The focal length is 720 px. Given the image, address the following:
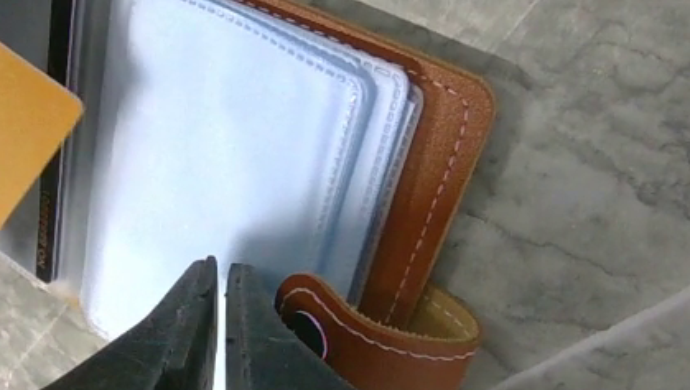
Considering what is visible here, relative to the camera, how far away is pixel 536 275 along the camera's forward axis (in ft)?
0.418

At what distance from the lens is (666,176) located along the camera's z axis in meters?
0.112

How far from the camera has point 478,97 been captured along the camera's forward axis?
116 millimetres

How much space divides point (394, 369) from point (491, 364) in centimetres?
2.4

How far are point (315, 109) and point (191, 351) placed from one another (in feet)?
0.160

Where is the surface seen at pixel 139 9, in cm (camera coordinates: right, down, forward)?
(-4.1, -3.7, 13.6)

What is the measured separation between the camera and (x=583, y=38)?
0.365 feet

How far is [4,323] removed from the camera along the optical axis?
222 mm

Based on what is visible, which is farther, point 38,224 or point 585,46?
point 38,224

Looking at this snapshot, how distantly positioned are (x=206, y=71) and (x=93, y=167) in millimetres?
45

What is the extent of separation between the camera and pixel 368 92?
4.68 inches

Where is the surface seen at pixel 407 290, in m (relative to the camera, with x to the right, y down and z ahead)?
(0.011, 0.017, 0.132)

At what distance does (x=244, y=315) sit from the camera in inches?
4.28

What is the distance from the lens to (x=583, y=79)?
0.371 ft

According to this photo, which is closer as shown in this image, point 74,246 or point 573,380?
point 573,380

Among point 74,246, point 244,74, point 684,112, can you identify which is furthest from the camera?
point 74,246

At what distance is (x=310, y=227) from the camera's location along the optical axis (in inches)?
5.26

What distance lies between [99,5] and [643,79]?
101 millimetres

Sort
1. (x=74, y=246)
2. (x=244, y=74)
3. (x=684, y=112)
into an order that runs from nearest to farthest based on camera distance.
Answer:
(x=684, y=112), (x=244, y=74), (x=74, y=246)

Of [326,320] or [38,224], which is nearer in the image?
[326,320]

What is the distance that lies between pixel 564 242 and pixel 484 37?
1.42 inches

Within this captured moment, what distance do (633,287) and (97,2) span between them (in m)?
0.113

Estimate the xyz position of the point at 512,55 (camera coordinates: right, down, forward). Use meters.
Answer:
(0.026, -0.022, 0.117)
